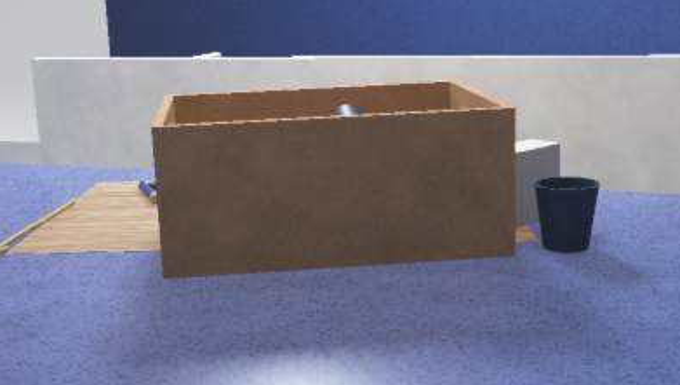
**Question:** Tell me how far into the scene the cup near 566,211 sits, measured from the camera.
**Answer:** 118.2 centimeters.

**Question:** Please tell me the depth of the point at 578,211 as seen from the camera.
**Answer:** 118.2 centimeters.

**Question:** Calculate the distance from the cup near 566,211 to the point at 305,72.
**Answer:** 87.6 centimeters.

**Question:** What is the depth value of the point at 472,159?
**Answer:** 116.4 centimeters.

